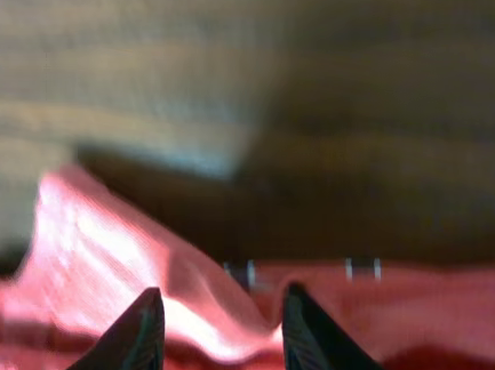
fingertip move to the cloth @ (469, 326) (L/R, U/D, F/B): right by 2.9 inches, then down by 0.5 inches, then forward by 0.4 inches
